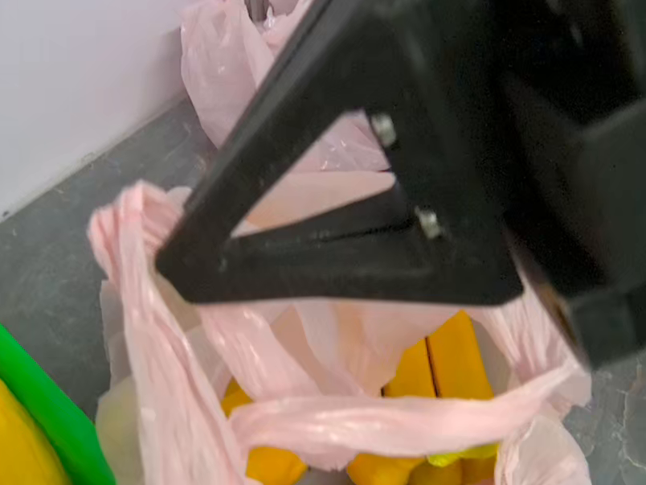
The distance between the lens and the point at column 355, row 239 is 12.5 cm.
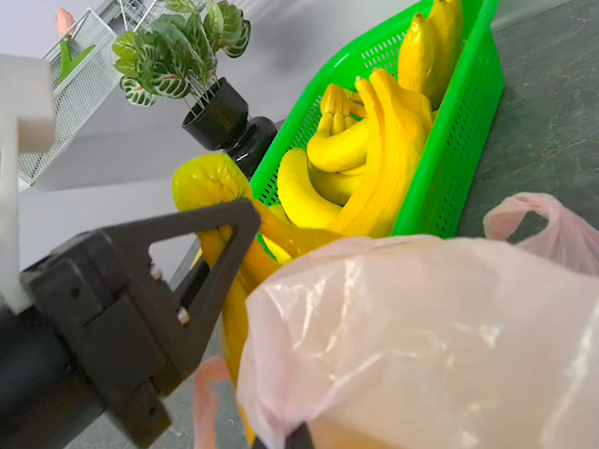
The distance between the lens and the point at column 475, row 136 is 38.3 cm.
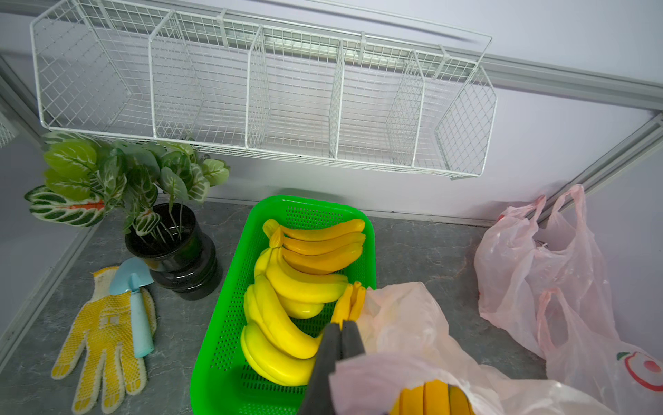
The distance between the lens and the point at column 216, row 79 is 40.5 cm.
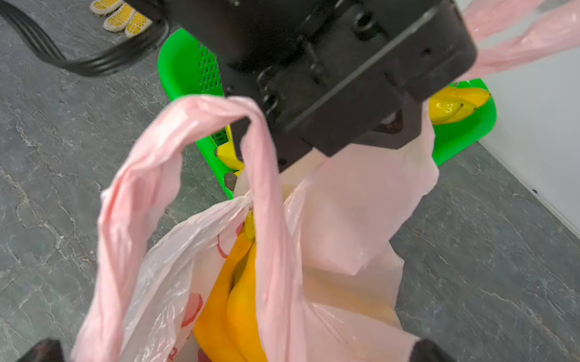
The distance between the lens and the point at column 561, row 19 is 12.3 cm.
